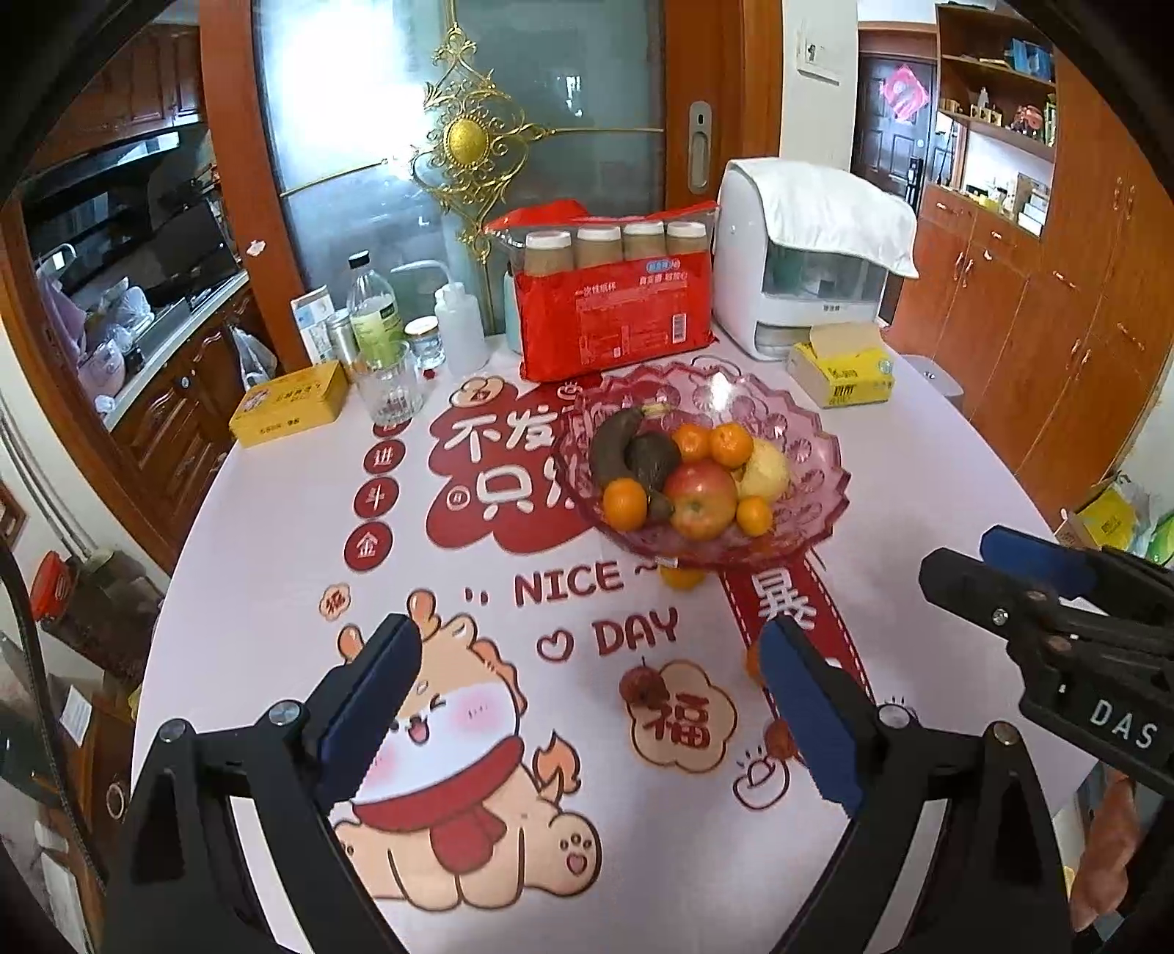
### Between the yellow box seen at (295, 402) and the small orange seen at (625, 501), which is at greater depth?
yellow box

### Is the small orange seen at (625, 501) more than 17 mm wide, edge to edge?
yes

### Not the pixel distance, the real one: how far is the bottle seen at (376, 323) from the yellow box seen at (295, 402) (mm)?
158

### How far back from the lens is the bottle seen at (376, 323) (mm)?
542

